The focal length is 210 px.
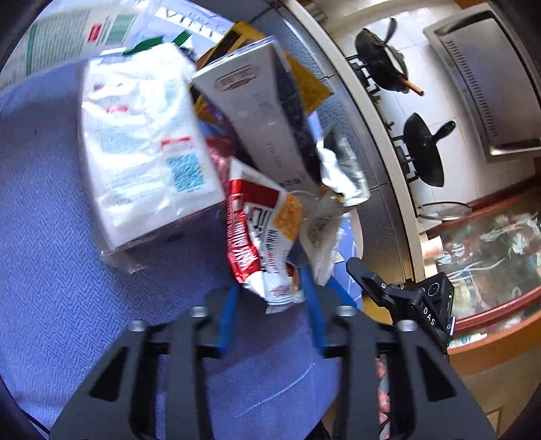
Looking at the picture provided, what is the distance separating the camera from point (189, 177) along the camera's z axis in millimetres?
79

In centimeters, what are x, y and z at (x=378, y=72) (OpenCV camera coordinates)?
(39.7, -55.6, 55.1)

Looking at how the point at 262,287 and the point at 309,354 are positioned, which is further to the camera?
the point at 309,354

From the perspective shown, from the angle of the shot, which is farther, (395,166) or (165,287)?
(395,166)

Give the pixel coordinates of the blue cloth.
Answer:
(68, 237)

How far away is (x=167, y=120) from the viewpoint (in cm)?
7.2

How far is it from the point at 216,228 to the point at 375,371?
0.365 feet

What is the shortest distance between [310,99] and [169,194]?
0.125 metres

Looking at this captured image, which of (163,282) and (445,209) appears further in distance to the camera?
(445,209)

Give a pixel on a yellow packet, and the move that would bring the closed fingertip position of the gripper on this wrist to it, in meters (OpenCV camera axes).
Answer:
[304, 81], offset (0.024, -0.135, -0.008)

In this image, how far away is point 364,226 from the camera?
24.63 inches

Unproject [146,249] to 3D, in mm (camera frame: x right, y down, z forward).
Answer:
(-61, 13, 87)

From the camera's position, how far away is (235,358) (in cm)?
10.9

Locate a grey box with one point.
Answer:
(257, 112)

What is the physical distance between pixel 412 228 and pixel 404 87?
530mm

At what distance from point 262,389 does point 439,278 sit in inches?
8.81

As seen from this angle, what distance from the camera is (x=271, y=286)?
0.332ft

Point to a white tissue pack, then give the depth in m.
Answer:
(142, 142), 0.063 m

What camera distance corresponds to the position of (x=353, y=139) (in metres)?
0.544

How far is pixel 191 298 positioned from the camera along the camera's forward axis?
3.93 inches

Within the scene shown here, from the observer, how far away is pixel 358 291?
0.917 ft
